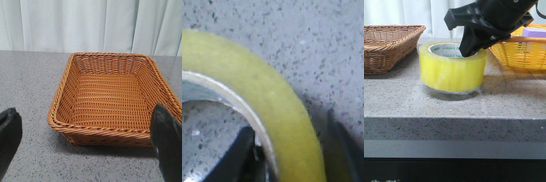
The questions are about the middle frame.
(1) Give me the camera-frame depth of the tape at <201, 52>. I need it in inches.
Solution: About 4.0 in.
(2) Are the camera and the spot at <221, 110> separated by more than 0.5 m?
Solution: No.
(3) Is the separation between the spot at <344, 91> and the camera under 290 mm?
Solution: Yes.
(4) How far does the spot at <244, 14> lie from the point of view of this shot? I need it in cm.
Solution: It's 21.0 cm away.
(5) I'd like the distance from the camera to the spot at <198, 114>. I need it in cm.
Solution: About 19.4 cm from the camera.
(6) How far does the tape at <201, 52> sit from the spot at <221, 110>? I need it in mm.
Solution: 96 mm
